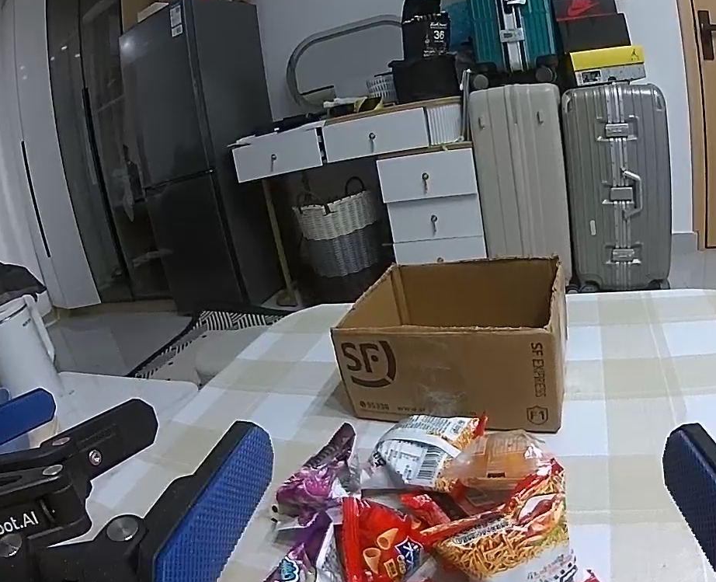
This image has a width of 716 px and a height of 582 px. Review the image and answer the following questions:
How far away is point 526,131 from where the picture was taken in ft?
5.55

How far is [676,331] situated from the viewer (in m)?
0.51

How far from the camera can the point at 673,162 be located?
195.4 centimetres

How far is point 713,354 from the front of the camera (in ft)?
1.46

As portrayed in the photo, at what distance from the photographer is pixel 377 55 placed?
7.235 feet

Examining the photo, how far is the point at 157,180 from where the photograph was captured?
2478 mm

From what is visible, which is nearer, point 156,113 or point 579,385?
point 579,385

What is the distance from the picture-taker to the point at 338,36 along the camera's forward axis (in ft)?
7.38

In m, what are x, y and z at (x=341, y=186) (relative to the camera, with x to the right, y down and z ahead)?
(-0.092, -0.509, 2.330)

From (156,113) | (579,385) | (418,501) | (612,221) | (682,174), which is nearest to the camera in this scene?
(418,501)

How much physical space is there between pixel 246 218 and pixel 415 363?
2181mm

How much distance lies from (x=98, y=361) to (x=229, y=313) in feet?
2.93

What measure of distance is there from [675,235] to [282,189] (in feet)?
6.77

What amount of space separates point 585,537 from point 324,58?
2.50 metres

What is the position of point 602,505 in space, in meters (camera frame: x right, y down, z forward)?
(0.187, 0.174, 0.317)

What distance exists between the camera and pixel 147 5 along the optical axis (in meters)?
2.23

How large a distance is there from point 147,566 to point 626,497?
37.1 centimetres

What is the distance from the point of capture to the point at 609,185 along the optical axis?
1.62m

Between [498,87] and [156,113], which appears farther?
[156,113]

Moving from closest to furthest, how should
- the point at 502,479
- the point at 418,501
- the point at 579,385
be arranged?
the point at 502,479 → the point at 418,501 → the point at 579,385

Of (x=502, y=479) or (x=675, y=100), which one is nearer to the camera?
(x=502, y=479)

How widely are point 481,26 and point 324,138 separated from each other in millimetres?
822

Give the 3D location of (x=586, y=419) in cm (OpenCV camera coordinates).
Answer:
(22.0, 12.8, 41.8)
